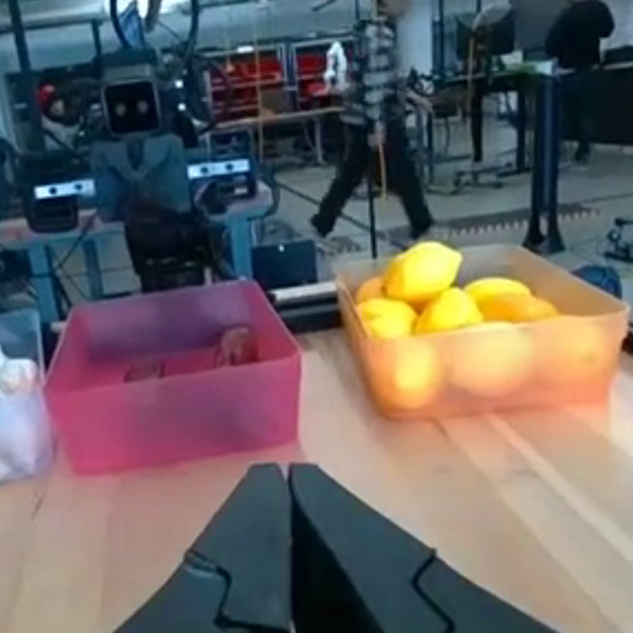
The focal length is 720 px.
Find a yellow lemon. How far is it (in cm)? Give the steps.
Location: (444, 305)
Edge pixels: (418, 318), (472, 303)
Apparent span = √((472 − 418)² + (318 − 303)²) = 56 px
True span ≈ 4.3 cm
Distance = focal length × true span ÷ apparent span = 720 × 4.3 ÷ 56 = 55.3 cm
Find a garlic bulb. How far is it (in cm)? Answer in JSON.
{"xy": [14, 373], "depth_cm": 64.8}
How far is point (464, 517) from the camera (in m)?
0.41
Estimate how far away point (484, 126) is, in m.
5.08
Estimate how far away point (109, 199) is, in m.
0.56
